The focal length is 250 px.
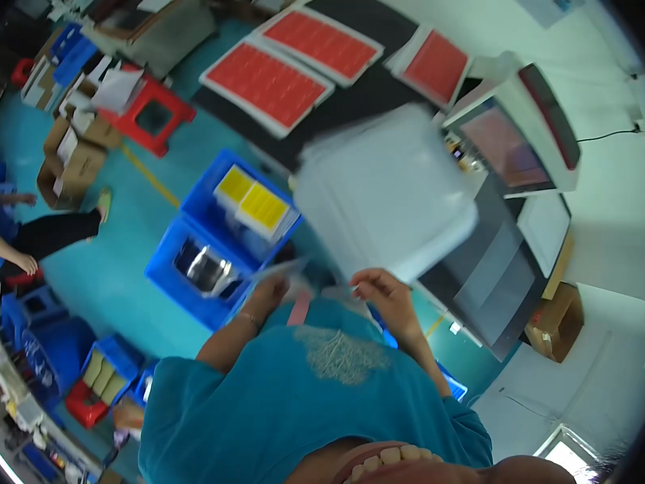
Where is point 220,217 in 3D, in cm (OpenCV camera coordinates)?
(-55.4, -13.5, 127.4)

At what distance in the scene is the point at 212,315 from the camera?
3.828 ft

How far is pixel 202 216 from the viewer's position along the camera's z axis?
1.158 meters

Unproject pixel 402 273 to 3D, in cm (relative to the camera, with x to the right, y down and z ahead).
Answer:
(16.5, 6.5, 49.3)

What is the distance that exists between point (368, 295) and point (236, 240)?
1069 mm

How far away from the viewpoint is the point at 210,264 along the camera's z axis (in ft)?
3.954

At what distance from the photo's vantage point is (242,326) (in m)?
0.443

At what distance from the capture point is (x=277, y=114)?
1.653 feet

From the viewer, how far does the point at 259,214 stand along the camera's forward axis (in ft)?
3.594

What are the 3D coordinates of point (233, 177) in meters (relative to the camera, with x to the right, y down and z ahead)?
(-0.428, -0.318, 1.132)

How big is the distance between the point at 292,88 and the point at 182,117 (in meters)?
1.068

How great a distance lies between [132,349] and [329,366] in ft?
5.729

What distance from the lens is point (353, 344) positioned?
0.327 metres

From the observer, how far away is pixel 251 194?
1.094m

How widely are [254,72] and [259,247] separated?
0.895 meters

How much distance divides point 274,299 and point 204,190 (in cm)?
77.9

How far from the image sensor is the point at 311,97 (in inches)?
19.94
